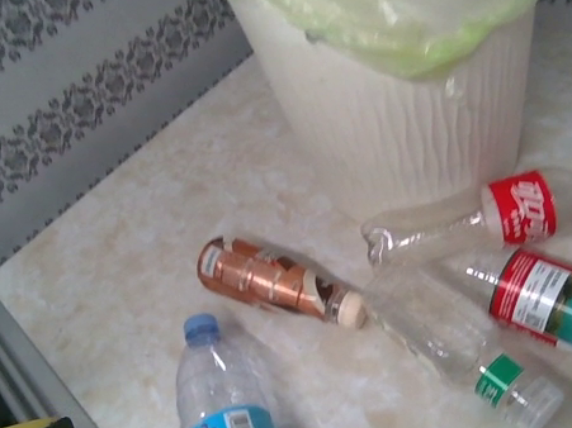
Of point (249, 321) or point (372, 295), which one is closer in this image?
point (372, 295)

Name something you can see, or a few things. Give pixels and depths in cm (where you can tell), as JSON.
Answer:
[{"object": "red-and-teal bottle", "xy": [561, 307], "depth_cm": 33.6}, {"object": "green-band bottle", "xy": [500, 377]}]

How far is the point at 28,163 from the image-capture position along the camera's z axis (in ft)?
2.41

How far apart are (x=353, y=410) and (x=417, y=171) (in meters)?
0.21

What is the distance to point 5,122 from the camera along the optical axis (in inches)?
27.49

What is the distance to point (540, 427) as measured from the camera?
32.5 cm

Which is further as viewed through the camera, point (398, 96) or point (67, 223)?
point (67, 223)

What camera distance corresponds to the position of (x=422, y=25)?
319 millimetres

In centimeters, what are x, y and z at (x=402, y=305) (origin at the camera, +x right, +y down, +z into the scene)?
(9.7, 7.6, 40.4)

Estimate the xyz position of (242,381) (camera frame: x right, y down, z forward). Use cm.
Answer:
(-3.5, 13.7, 40.0)

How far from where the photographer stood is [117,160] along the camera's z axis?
826 millimetres

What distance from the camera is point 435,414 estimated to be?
0.37 metres

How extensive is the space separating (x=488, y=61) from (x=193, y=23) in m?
0.59

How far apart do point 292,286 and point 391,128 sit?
6.38 inches

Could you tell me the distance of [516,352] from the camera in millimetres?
380

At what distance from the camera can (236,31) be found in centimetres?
89.2

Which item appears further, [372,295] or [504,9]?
[372,295]

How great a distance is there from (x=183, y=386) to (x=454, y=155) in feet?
0.98
